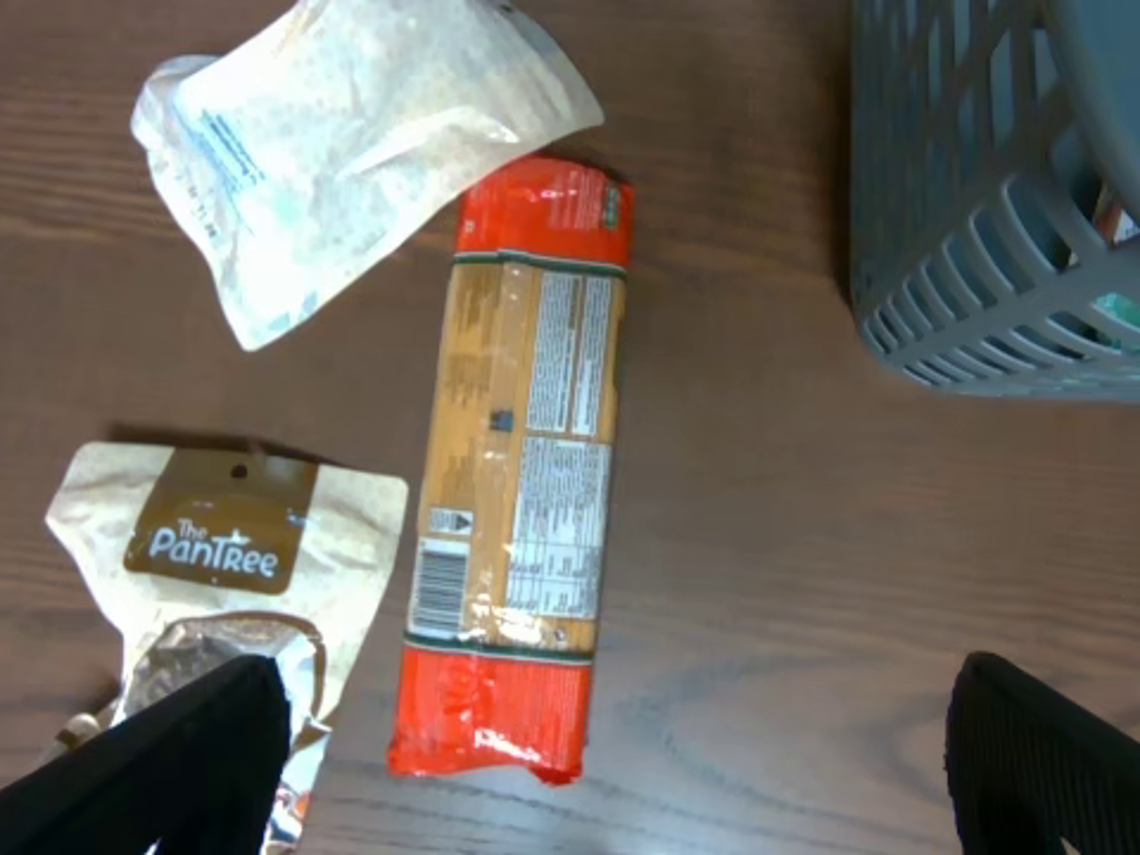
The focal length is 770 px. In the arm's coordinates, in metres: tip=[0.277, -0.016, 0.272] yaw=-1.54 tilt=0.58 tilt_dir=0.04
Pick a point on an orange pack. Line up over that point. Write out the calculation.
Orange pack: pixel (497, 678)
Spot straight below the gripper: (594, 573)
Offset right in the picture ≈ -0.042 m
Offset up in the picture ≈ -0.046 m
Picture right, in the arm's axes = (cos(yaw), sin(yaw)) = (cos(-1.54), sin(-1.54)) = (0.031, -1.000)
Picture up, in the arm's axes = (-sin(yaw), cos(yaw)) = (1.000, 0.031)
Move = offset right * picture right + offset up * picture up = -0.042 * (0.031, -1.000) + (-0.046) * (1.000, 0.031) = (-0.047, 0.041) m
Target = tip + move = (0.277, -0.016) + (-0.047, 0.041) = (0.230, 0.025) m
Length of the move = sqrt((-0.047)^2 + 0.041^2) = 0.062 m
Lined up already (within 0.02 m)? 0.062 >= 0.02, so no
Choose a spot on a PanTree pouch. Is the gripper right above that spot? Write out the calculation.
PanTree pouch: pixel (233, 545)
Spot straight below the gripper: (594, 573)
Offset right in the picture ≈ -0.164 m
Offset up in the picture ≈ 0.011 m
Picture right, in the arm's axes = (cos(yaw), sin(yaw)) = (cos(-1.54), sin(-1.54)) = (0.031, -1.000)
Picture up, in the arm's axes = (-sin(yaw), cos(yaw)) = (1.000, 0.031)
Move = offset right * picture right + offset up * picture up = -0.164 * (0.031, -1.000) + 0.011 * (1.000, 0.031) = (0.006, 0.164) m
Target = tip + move = (0.277, -0.016) + (0.006, 0.164) = (0.283, 0.148) m
Length of the move = sqrt(0.006^2 + 0.164^2) = 0.164 m
Lined up (within 0.02 m)? 0.164 >= 0.02, so no
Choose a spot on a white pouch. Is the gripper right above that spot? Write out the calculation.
White pouch: pixel (321, 134)
Spot straight below the gripper: (594, 573)
Offset right in the picture ≈ -0.132 m
Offset up in the picture ≈ 0.203 m
Picture right, in the arm's axes = (cos(yaw), sin(yaw)) = (cos(-1.54), sin(-1.54)) = (0.031, -1.000)
Picture up, in the arm's axes = (-sin(yaw), cos(yaw)) = (1.000, 0.031)
Move = offset right * picture right + offset up * picture up = -0.132 * (0.031, -1.000) + 0.203 * (1.000, 0.031) = (0.199, 0.138) m
Target = tip + move = (0.277, -0.016) + (0.199, 0.138) = (0.476, 0.122) m
Length of the move = sqrt(0.199^2 + 0.138^2) = 0.242 m
Lined up (within 0.02 m)? 0.242 >= 0.02, so no
